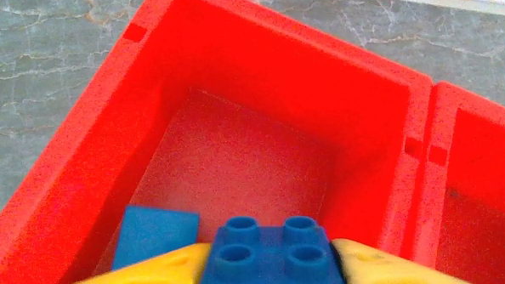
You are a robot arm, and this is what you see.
Along the camera's viewing axis, the end red container at <224, 109> is 20 centimetres out.
Along the camera's viewing axis, the blue lego brick at <270, 283> is 7 centimetres out.
The lateral move that lines the hand up with the end red container at <224, 109> is 3 centimetres to the left.
